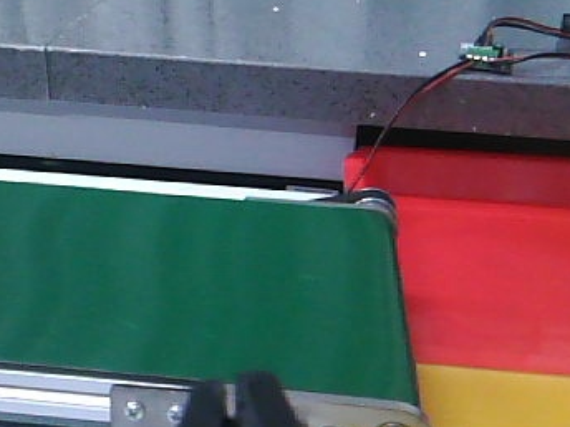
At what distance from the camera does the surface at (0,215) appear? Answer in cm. 39.0 centimetres
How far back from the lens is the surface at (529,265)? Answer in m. 0.514 metres
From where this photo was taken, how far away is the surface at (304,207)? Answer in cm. 41.8 centimetres
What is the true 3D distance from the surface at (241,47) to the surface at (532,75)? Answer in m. 0.199 metres
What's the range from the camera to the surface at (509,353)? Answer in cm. 43.1 centimetres
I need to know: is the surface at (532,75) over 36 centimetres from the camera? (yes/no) Yes
